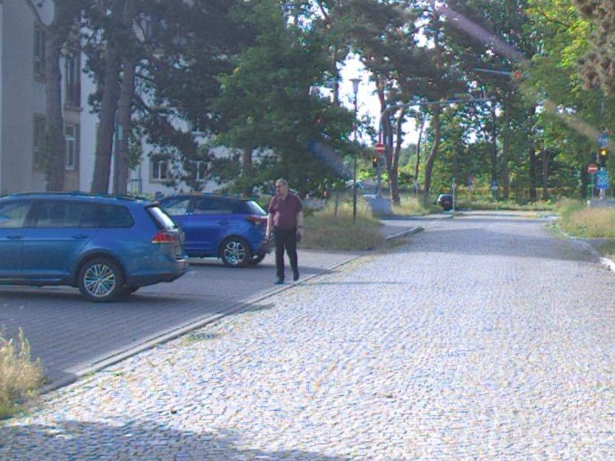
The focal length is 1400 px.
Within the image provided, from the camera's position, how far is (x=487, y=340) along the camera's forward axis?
1499 centimetres

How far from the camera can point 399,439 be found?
892 cm

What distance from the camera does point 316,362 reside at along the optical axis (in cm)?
1330

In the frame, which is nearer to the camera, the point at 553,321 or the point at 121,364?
the point at 121,364

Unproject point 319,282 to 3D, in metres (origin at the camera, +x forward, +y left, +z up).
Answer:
(26.45, -0.24, -0.92)

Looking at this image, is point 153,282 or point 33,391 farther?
point 153,282

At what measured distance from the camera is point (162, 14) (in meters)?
55.8

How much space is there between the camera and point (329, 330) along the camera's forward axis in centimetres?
1648

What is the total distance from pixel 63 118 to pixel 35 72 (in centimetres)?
681

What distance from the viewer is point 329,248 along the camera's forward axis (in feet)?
131

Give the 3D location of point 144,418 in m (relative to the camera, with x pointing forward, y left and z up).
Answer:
(10.16, 1.13, -1.25)

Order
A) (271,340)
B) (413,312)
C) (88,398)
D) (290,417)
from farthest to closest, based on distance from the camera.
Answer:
1. (413,312)
2. (271,340)
3. (88,398)
4. (290,417)

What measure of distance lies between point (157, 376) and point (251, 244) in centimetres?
1753

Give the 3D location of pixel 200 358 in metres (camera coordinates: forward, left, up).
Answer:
(14.04, 1.02, -1.19)

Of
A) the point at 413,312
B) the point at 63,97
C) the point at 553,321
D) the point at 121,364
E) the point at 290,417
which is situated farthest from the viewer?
the point at 63,97

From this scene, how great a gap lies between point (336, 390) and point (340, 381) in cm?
72

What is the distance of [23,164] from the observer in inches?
2213

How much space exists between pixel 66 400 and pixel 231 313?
8.49 metres

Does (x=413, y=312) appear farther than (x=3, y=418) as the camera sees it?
Yes

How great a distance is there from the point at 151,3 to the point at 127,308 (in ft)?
121

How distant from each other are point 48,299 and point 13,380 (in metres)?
10.0

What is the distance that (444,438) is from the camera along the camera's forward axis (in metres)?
8.96

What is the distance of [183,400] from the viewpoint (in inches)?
433
